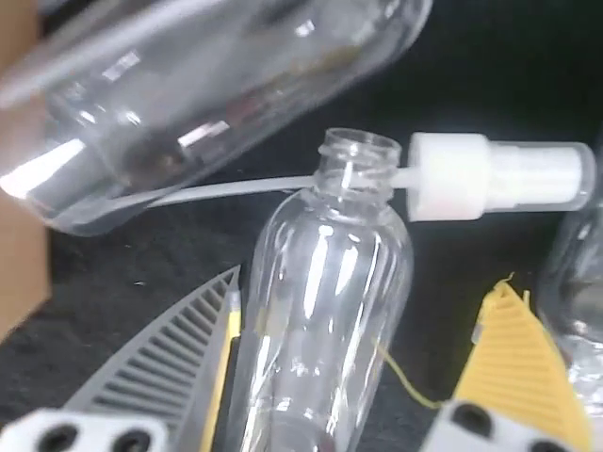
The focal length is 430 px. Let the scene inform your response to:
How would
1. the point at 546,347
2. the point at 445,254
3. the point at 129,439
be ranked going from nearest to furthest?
the point at 129,439
the point at 546,347
the point at 445,254

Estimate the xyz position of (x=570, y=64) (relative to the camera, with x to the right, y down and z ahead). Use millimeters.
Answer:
(78, -43, 118)

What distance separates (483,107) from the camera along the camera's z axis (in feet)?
0.41

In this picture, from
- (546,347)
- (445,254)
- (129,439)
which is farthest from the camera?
(445,254)

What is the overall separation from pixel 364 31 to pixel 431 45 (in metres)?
0.02

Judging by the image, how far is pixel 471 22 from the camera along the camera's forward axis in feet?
0.39

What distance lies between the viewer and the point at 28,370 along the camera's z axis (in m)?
0.17

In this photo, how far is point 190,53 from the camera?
12.0 centimetres

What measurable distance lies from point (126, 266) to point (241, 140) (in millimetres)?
64

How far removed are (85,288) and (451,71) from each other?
0.474ft

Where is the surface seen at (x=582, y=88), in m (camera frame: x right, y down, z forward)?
(0.082, -0.037, 0.120)

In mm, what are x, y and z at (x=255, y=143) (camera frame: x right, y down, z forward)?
(-11, -24, 135)

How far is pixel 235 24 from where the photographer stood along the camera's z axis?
0.383ft

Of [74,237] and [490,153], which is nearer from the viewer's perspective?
[490,153]

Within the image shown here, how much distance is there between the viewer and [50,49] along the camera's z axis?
12.3 centimetres

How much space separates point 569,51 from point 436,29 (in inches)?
1.45

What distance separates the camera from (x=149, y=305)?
0.16 m

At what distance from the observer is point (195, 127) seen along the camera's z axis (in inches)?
4.98

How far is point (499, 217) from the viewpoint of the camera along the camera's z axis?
5.30 inches

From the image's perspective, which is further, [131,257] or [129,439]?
[131,257]

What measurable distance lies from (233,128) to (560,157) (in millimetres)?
90

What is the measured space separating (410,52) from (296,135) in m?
0.04

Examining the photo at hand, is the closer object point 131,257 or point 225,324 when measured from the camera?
point 225,324
